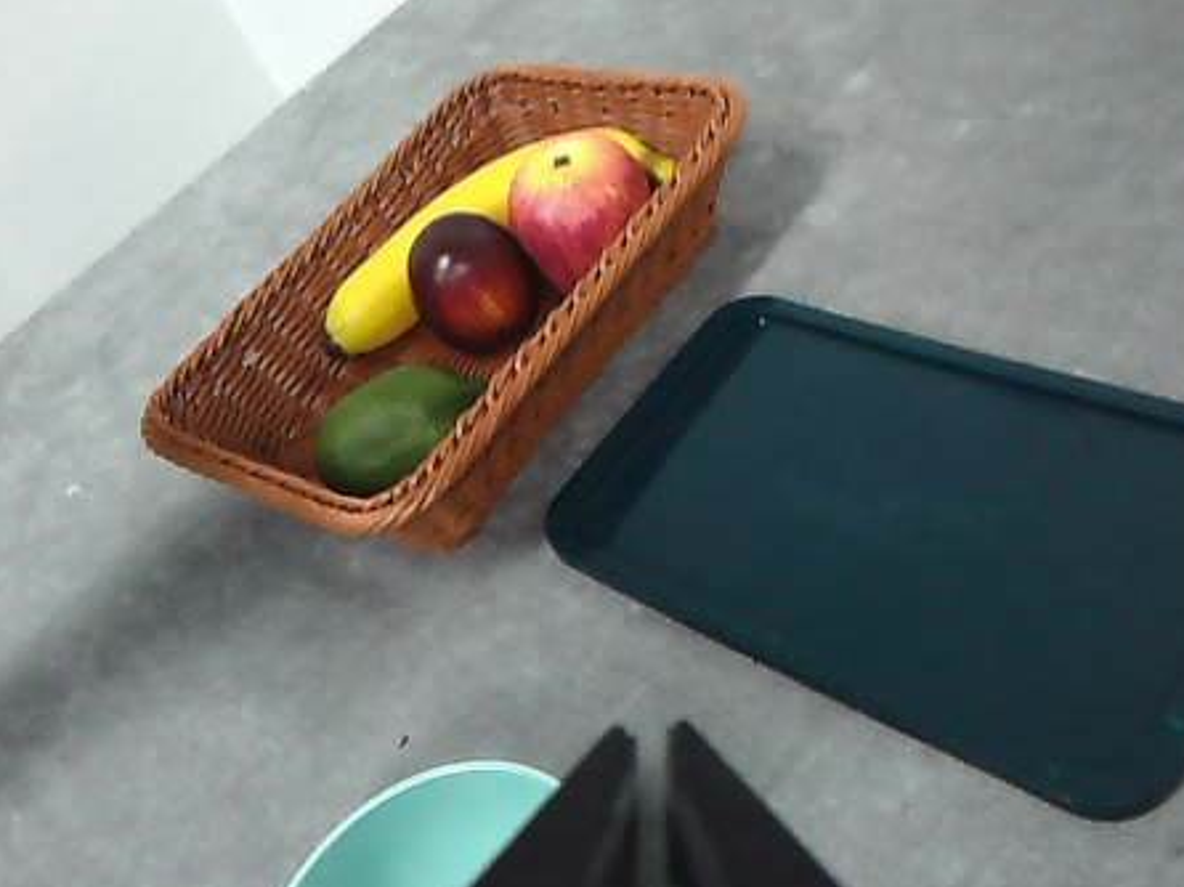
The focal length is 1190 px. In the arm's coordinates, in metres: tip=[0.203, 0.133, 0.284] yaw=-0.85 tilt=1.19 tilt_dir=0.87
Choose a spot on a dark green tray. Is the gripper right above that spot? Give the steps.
Dark green tray: pixel (943, 540)
Where the gripper would land: below the image
Gap right in the image ≈ 0.027 m
Gap up in the image ≈ 0.234 m
Image right, in the arm's axes = (cos(yaw), sin(yaw)) = (cos(-0.85), sin(-0.85)) = (0.660, -0.751)
Image up, in the arm's axes = (-sin(yaw), cos(yaw)) = (0.751, 0.660)
Move = gap right × image right + gap up × image up = 0.027 × (0.660, -0.751) + 0.234 × (0.751, 0.660) = (0.194, 0.134) m
New position = tip + move = (0.203, 0.133) + (0.194, 0.134) = (0.397, 0.267) m
Length of the move = √(0.194² + 0.134²) = 0.236 m
Lined up (within 0.02 m)? 0.236 ≥ 0.02, so no
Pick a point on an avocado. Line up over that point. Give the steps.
Avocado: pixel (394, 426)
Where the gripper would land: below the image
Gap right in the image ≈ -0.180 m
Gap up in the image ≈ 0.309 m
Image right, in the arm's axes = (cos(yaw), sin(yaw)) = (cos(-0.85), sin(-0.85)) = (0.660, -0.751)
Image up, in the arm's axes = (-sin(yaw), cos(yaw)) = (0.751, 0.660)
Move = gap right × image right + gap up × image up = -0.180 × (0.660, -0.751) + 0.309 × (0.751, 0.660) = (0.113, 0.339) m
New position = tip + move = (0.203, 0.133) + (0.113, 0.339) = (0.316, 0.472) m
Length of the move = √(0.113² + 0.339²) = 0.357 m
Lined up before the move (within 0.02 m)? 0.357 ≥ 0.02, so no
